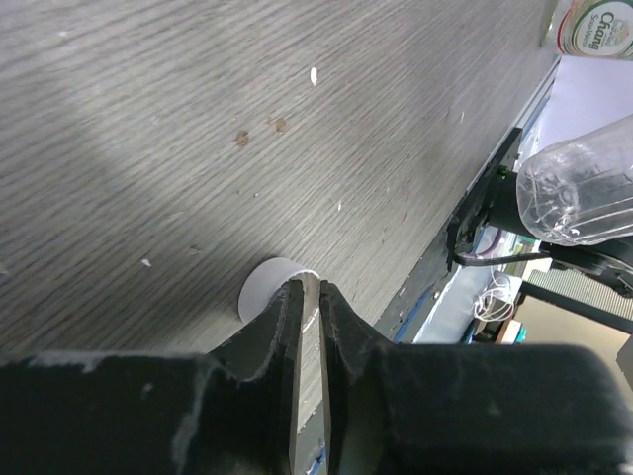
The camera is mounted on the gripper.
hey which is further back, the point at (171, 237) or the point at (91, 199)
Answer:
the point at (171, 237)
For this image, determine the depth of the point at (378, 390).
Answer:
about 1.3 in
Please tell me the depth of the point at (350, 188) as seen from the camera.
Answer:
about 7.0 in
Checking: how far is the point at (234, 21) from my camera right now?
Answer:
about 3.9 in
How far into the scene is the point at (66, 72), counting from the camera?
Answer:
about 2.8 in
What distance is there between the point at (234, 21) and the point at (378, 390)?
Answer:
about 3.9 in
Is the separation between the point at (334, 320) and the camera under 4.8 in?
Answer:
yes
